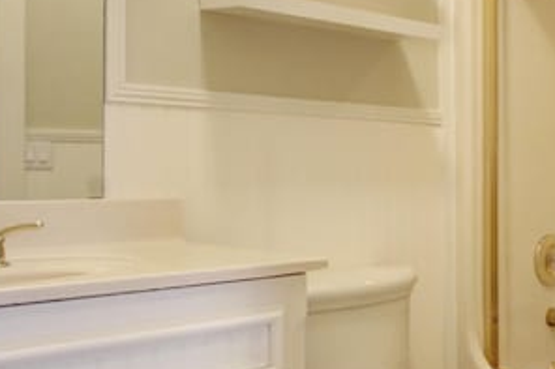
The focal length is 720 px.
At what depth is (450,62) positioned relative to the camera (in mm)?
2015

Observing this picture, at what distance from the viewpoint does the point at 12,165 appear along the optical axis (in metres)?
1.46

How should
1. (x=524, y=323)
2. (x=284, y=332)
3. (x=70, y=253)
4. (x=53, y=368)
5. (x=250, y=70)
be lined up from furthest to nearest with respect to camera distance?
(x=524, y=323)
(x=250, y=70)
(x=70, y=253)
(x=284, y=332)
(x=53, y=368)

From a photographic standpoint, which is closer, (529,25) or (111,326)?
(111,326)

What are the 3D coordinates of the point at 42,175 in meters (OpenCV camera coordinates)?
(-0.44, -0.02, 1.48)

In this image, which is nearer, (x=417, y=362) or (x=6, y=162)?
(x=6, y=162)

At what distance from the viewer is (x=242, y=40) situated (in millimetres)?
1699

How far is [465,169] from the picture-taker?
2.00 m

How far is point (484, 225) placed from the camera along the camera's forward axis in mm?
1984

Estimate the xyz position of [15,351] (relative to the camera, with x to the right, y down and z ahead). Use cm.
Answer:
(-30, 19, 91)

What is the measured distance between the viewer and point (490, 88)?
1.99 meters

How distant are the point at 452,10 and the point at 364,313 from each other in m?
0.96

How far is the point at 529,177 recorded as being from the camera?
212cm

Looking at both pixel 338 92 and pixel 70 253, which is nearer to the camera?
pixel 70 253

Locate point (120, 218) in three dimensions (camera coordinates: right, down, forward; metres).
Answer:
(-0.30, 0.07, 1.51)

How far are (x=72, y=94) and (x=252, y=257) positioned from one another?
58 cm

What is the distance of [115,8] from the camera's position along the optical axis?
1.54 meters

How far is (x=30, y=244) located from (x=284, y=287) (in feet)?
1.78

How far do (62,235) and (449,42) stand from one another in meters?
1.17

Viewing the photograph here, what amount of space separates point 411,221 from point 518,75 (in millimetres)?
577

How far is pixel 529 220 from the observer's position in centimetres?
210

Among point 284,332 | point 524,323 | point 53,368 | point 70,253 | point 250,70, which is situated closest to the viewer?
point 53,368

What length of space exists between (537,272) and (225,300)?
53.3 inches
